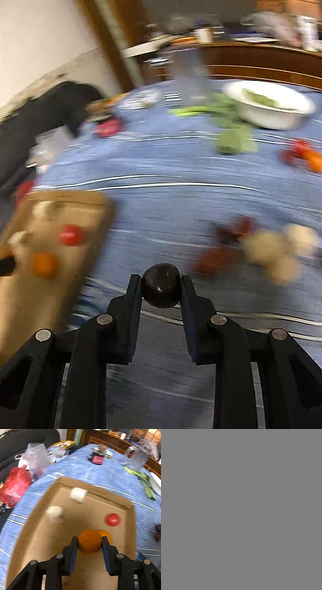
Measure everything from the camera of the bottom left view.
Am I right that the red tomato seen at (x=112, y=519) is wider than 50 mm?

no

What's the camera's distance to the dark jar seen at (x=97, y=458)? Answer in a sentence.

The distance between the lens and the dark jar seen at (x=97, y=458) is 0.310 m.

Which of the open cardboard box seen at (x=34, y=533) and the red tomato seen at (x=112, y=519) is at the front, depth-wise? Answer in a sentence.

For the open cardboard box seen at (x=34, y=533) versus the red tomato seen at (x=112, y=519), closer to the camera is the open cardboard box.

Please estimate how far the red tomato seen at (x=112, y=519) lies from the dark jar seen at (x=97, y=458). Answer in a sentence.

distance from the red tomato seen at (x=112, y=519) to the dark jar seen at (x=97, y=458) is roughly 0.268 m

